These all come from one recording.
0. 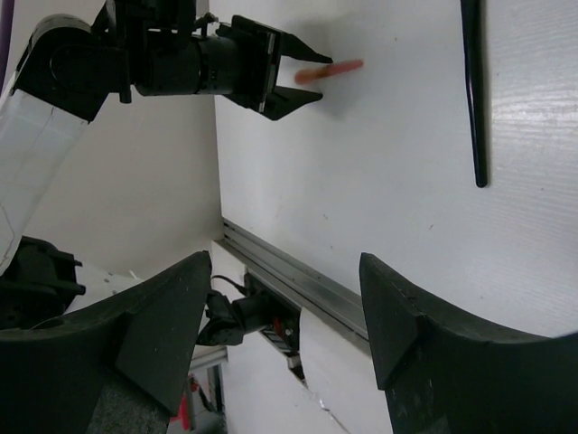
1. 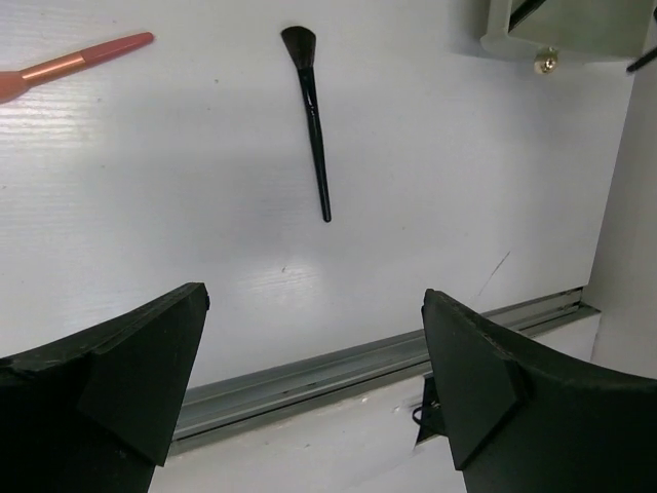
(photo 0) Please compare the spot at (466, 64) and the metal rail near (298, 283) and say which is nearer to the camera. spot at (466, 64)
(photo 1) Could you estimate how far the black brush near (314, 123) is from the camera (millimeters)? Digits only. 366
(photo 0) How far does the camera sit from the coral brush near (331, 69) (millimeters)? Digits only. 413
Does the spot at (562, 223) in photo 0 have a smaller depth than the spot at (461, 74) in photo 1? yes
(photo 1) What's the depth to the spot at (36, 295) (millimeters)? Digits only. 307
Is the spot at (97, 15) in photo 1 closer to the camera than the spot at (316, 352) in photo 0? yes
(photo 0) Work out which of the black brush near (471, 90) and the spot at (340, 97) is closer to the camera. black brush near (471, 90)
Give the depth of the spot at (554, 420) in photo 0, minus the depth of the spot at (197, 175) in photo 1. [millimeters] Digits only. -297
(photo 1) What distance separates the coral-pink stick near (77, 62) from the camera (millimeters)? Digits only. 275
